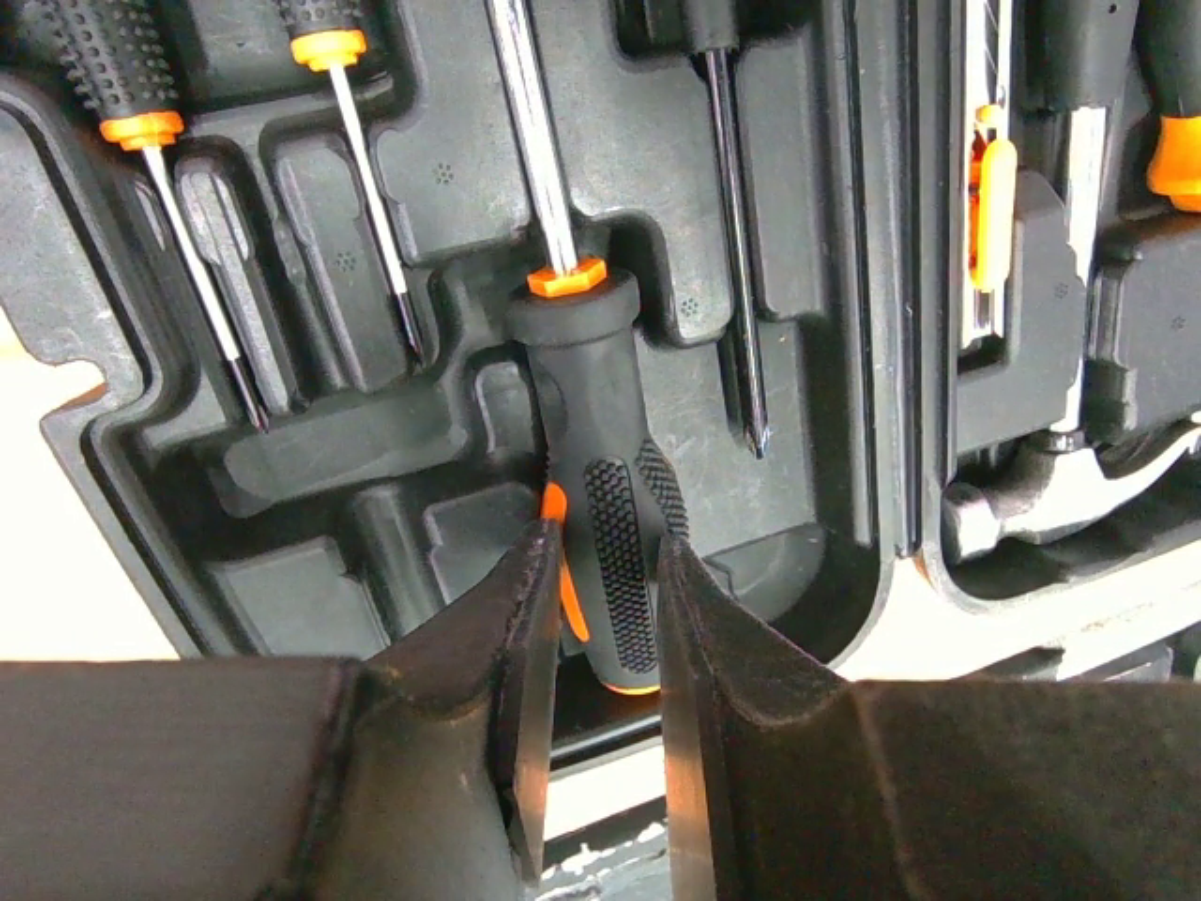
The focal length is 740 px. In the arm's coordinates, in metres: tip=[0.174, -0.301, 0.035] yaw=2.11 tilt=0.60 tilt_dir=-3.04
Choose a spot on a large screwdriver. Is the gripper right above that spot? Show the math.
Large screwdriver: pixel (614, 498)
Going straight down, the gripper lands at: (608, 548)
Error right in the picture ≈ 0.000 m
Error up in the picture ≈ 0.013 m
Picture right, in the arm's axes = (cos(yaw), sin(yaw)) = (cos(2.11), sin(2.11)) = (-0.513, 0.858)
Picture up, in the arm's axes = (-sin(yaw), cos(yaw)) = (-0.858, -0.513)
Move = error right × picture right + error up × picture up = 0.000 × (-0.513, 0.858) + 0.013 × (-0.858, -0.513) = (-0.011, -0.007) m
Goal = tip + move = (0.174, -0.301) + (-0.011, -0.007) = (0.163, -0.308) m
Distance to move = √((-0.011)² + (-0.007)²) = 0.013 m
Lined up (within 0.02 m)? 0.013 < 0.02, so yes
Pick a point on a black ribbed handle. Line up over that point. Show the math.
Black ribbed handle: pixel (109, 42)
Going straight down, the gripper lands at: (608, 548)
Error right in the picture ≈ -0.074 m
Error up in the picture ≈ 0.087 m
Picture right, in the arm's axes = (cos(yaw), sin(yaw)) = (cos(2.11), sin(2.11)) = (-0.513, 0.858)
Picture up, in the arm's axes = (-sin(yaw), cos(yaw)) = (-0.858, -0.513)
Move = error right × picture right + error up × picture up = -0.074 × (-0.513, 0.858) + 0.087 × (-0.858, -0.513) = (-0.037, -0.108) m
Goal = tip + move = (0.174, -0.301) + (-0.037, -0.108) = (0.137, -0.409) m
Distance to move = √((-0.037)² + (-0.108)²) = 0.114 m
Lined up to begin with (within 0.02 m)? 0.114 ≥ 0.02, so no
